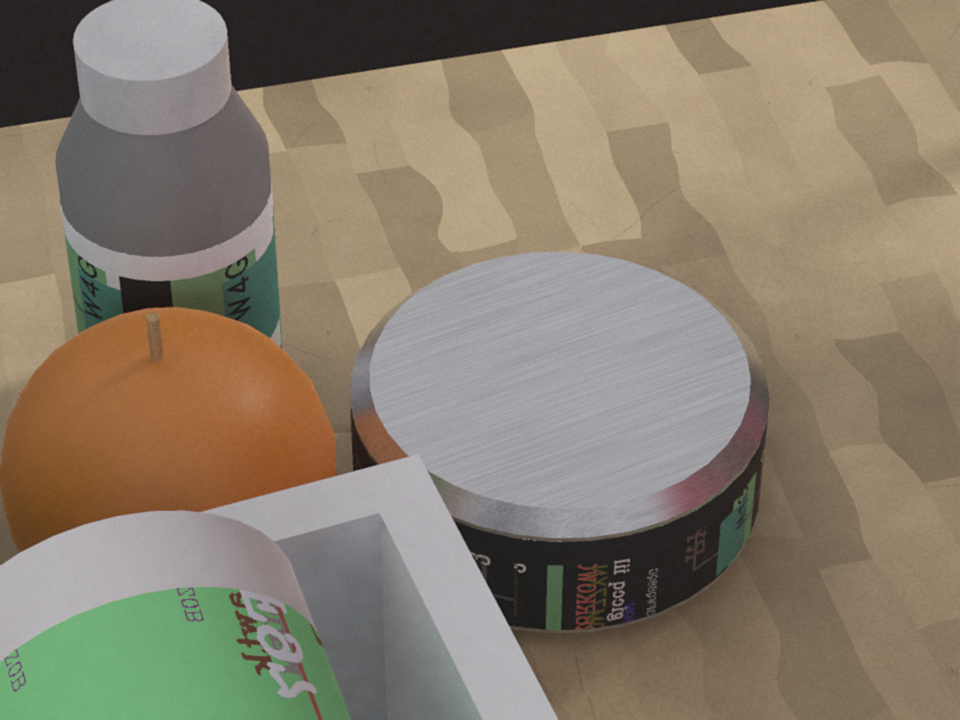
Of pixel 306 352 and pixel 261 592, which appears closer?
pixel 261 592

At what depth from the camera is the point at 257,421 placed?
48.1 centimetres

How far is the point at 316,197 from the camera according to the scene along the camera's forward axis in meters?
0.618

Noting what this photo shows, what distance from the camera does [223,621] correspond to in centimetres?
37.1

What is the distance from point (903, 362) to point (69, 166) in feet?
0.626

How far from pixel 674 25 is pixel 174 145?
206mm

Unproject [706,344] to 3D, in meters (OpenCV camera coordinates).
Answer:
(0.046, -0.003, 0.526)

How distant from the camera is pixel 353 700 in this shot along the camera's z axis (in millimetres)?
463

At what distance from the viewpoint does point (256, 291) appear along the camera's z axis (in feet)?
1.749

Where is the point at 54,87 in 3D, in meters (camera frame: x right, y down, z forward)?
(-0.137, -0.087, 0.825)

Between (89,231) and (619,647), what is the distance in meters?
0.135

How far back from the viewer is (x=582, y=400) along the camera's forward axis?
0.513m

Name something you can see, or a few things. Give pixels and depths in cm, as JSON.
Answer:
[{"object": "can", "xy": [573, 431], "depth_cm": 50.7}]

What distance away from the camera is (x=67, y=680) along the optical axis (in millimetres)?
363

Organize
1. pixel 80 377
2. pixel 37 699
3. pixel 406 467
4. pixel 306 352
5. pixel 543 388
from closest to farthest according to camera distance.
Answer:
pixel 37 699 < pixel 406 467 < pixel 80 377 < pixel 543 388 < pixel 306 352

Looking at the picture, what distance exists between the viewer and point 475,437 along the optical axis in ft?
1.658

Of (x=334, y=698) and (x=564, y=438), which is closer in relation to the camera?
(x=334, y=698)

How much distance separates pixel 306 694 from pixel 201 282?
16.6 centimetres
